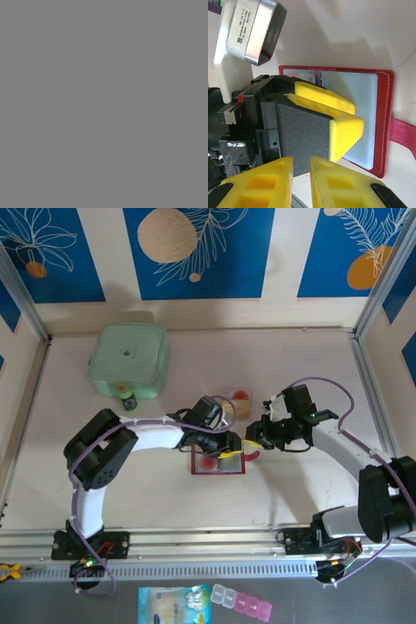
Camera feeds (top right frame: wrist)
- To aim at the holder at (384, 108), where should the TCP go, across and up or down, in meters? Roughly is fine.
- About 0.07 m to the right and 0.01 m up.
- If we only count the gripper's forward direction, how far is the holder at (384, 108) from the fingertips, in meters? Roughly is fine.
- 0.05 m more.
